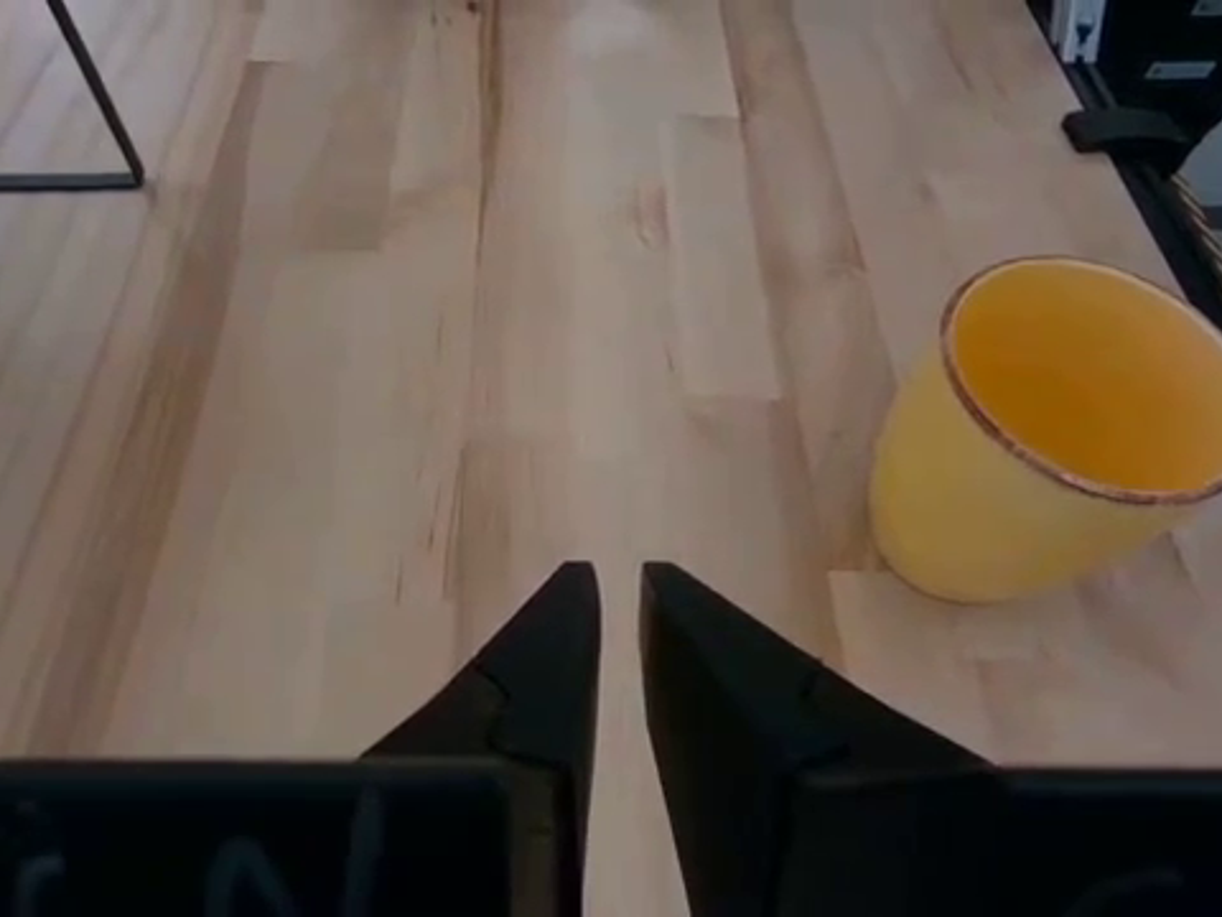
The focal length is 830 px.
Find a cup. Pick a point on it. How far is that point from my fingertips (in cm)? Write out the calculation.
Where the fingertips would meet: at (633, 612), depth ≈ 11.0 cm
Cup: at (1078, 419), depth ≈ 27.9 cm
Forward = object depth - fingertip depth = 27.9 - 11.0 = 16.9 cm
Right of the fingertips ≈ 16.8 cm
Down from the fingertips ≈ -3.6 cm
Total distance = √(forward² + right² + down²) = √(16.9² + 16.8² + (-3.6)²) = 24.1 cm
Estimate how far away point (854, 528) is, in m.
0.322
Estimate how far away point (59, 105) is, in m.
0.452
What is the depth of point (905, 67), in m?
0.485
